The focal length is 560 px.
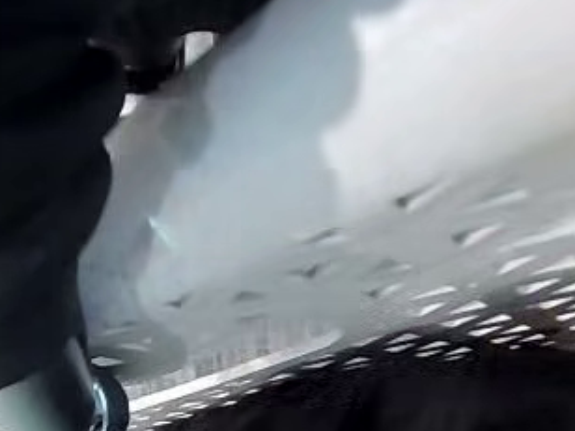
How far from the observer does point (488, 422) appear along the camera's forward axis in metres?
0.127

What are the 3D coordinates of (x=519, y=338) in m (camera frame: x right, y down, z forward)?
(0.055, 0.030, 0.138)

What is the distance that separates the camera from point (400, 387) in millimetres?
137

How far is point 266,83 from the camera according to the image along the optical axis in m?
0.062

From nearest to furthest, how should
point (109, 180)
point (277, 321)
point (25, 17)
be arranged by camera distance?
point (25, 17)
point (109, 180)
point (277, 321)

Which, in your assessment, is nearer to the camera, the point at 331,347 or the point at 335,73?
the point at 335,73

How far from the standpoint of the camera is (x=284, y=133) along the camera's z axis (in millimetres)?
64

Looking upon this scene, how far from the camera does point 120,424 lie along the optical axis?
97 millimetres

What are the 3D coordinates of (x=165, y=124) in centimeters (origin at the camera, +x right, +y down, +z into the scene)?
(-1.5, -1.1, 6.7)

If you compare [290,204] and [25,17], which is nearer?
[25,17]

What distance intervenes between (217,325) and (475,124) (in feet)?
0.171

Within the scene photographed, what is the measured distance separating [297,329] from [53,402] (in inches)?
1.77

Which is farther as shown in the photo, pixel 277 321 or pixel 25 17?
pixel 277 321

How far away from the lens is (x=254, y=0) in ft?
0.209

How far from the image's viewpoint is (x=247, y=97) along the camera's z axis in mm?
63

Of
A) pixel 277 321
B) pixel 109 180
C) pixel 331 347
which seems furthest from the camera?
pixel 331 347

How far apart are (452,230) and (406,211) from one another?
1.2 cm

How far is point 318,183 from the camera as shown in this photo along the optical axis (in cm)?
6.6

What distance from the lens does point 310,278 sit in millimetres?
83

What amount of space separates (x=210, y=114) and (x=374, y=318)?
0.187 ft

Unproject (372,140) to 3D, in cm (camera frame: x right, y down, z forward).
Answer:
(0.9, -0.8, 6.3)

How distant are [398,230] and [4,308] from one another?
0.161ft

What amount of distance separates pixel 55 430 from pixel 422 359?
0.090 meters
